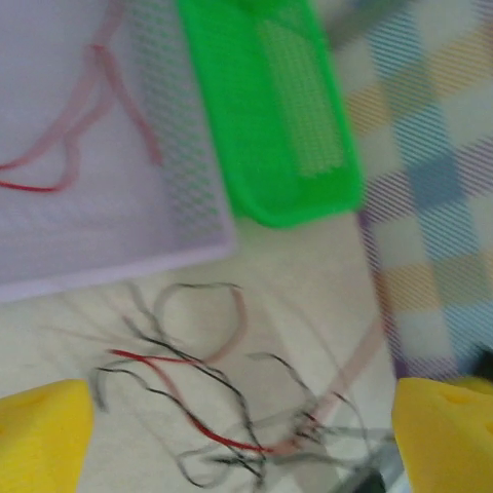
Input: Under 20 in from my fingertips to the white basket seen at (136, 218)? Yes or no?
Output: yes
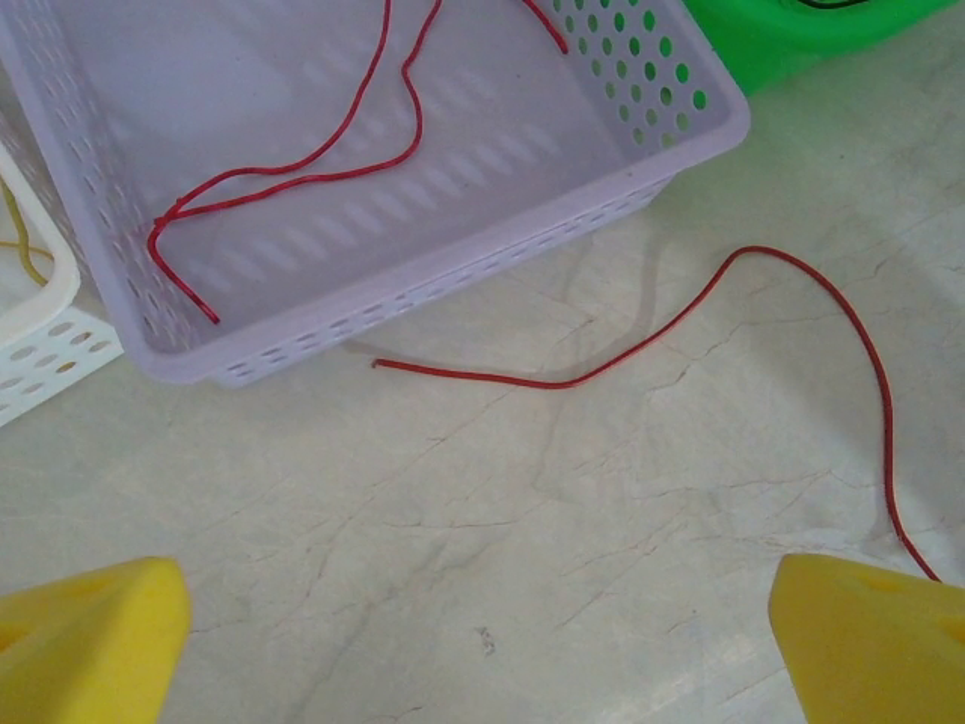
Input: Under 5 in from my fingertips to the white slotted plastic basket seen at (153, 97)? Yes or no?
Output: no
